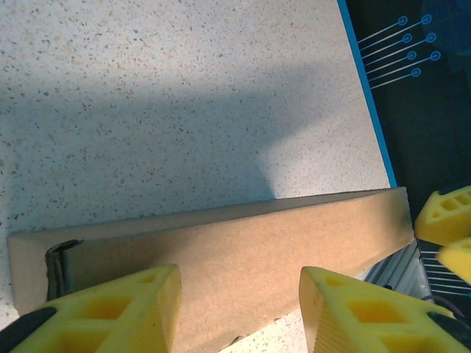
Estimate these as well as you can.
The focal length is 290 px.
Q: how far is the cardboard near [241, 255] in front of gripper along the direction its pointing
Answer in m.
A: About 0.027 m.
